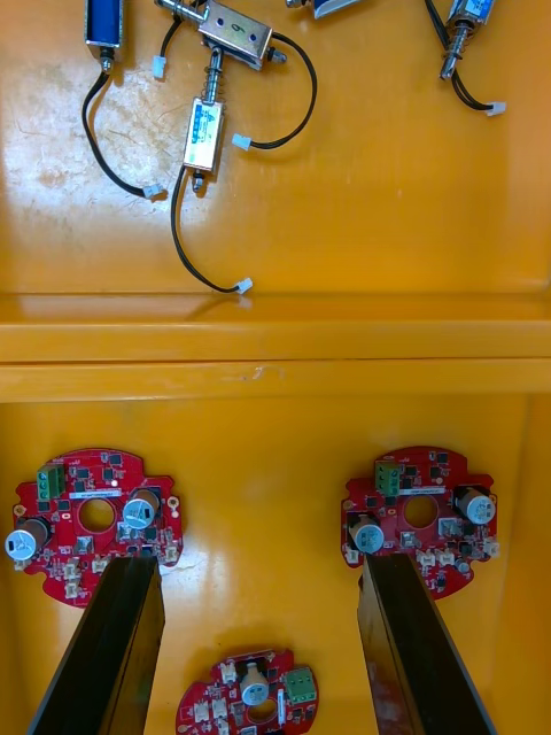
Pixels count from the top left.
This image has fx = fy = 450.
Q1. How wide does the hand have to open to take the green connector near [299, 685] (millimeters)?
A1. Edge to edge, the green connector near [299, 685] spans 18 millimeters.

